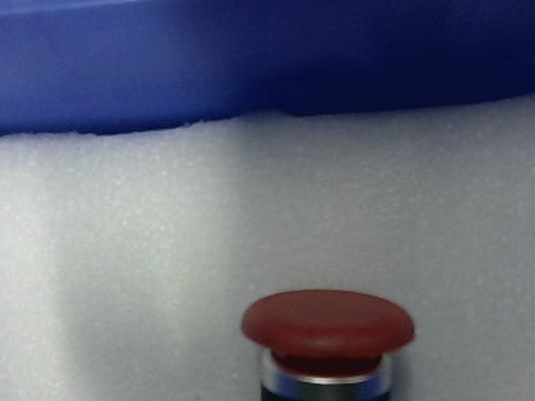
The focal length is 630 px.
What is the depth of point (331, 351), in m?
0.126
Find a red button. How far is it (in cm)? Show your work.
Location: (314, 324)
Edge pixels: (241, 325), (412, 325)
Size in pixels = 412 - 241 = 171 px
Actual size ≈ 3.8 cm
Distance = focal length * actual size / size in pixels = 630 * 3.8 / 171 = 14.0 cm
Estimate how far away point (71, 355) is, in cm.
16.3
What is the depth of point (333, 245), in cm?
16.0
